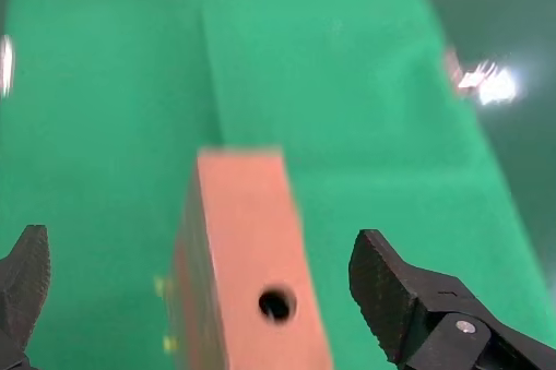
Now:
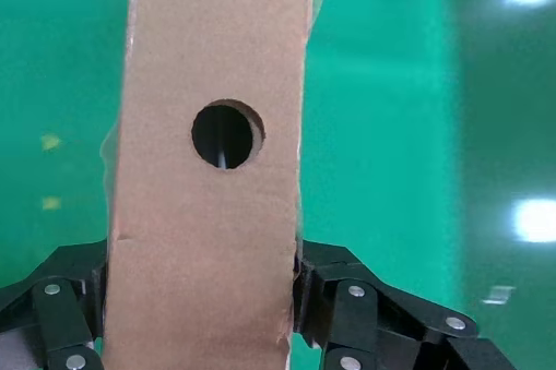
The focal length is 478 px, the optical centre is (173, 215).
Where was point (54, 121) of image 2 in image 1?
[158, 260]
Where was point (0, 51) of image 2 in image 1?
[101, 206]
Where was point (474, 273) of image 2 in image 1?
out of view
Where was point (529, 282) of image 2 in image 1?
out of view
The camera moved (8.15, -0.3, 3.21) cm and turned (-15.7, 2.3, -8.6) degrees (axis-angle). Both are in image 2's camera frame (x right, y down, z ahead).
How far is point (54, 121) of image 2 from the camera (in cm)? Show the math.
In image 1: (158, 260)
Lens distortion: small
With the camera's turn undone = (158, 260) rotated by (15.7, -2.3, 8.6) degrees = (142, 124)
Disparity in x = 142 - 54 = 88 px
Pixels from centre = 142 - 173 = -31 px
Depth = (focal length × move right - pixels from centre × move ahead) / disparity = (478 × 8.15 - (-31) × 3.21) / 88 = (3895.7 - (-99.51)) / 88 = 3995.21 / 88 = 45.4 cm
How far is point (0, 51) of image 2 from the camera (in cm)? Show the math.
In image 1: (101, 206)
Lens distortion: small
With the camera's turn undone = (101, 206) rotated by (15.7, -2.3, 8.6) degrees = (90, 58)
Disparity in x = 90 - 0 = 90 px
Pixels from centre = 90 - 173 = -83 px
Depth = (focal length × move right - pixels from centre × move ahead) / disparity = (478 × 8.15 - (-83) × 3.21) / 90 = (3895.7 - (-266.43)) / 90 = 4162.13 / 90 = 46.2 cm
